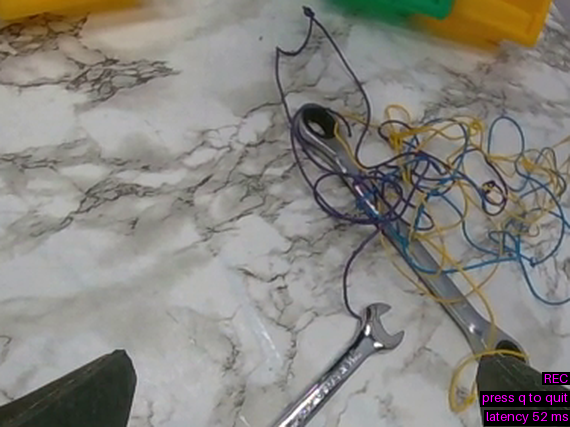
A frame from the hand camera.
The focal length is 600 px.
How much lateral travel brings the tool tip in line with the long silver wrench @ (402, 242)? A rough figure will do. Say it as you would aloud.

right: five centimetres

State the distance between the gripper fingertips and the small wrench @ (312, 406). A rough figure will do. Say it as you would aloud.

sixteen centimetres

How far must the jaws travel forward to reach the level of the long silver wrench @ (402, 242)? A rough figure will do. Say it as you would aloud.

twenty centimetres

